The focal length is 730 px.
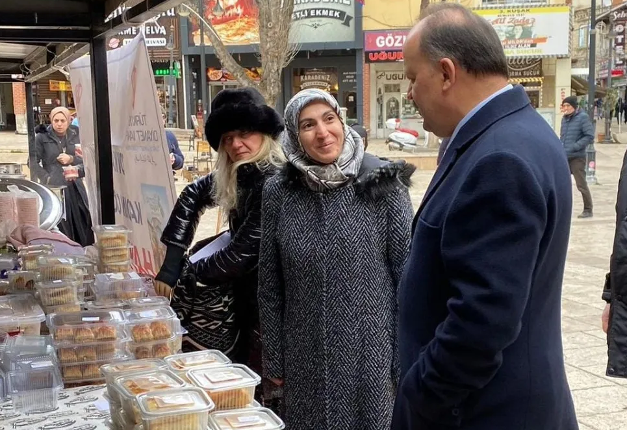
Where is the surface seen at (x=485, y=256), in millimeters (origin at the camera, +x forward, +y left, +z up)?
(1716, -405, -98)

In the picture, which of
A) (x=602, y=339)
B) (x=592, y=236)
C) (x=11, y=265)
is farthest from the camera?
(x=592, y=236)

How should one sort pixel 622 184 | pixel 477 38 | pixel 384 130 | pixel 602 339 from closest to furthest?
pixel 477 38, pixel 622 184, pixel 602 339, pixel 384 130

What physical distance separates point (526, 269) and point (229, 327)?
1.89m

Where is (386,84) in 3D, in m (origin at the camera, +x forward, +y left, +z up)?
(30.97, -3.12, 5.54)

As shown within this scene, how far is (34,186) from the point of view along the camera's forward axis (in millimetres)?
5589

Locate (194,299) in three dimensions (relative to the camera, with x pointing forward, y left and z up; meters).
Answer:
(3.33, 0.54, -0.38)

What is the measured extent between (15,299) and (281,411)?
1349 millimetres

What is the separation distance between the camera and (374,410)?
9.18 feet

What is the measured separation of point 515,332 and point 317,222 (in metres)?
1.20

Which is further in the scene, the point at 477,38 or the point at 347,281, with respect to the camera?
the point at 347,281

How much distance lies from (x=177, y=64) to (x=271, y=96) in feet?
54.9

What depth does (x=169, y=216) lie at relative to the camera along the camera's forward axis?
3818 millimetres

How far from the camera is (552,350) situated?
1903 millimetres

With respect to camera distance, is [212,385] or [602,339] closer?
[212,385]

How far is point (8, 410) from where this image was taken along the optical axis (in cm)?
238

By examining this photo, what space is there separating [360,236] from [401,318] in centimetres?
81

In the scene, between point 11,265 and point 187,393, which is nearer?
point 187,393

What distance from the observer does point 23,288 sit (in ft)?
11.9

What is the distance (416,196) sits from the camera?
16010mm

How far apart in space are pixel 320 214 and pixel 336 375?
62 centimetres

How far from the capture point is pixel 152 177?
4.02m

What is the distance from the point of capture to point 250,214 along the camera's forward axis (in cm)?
319
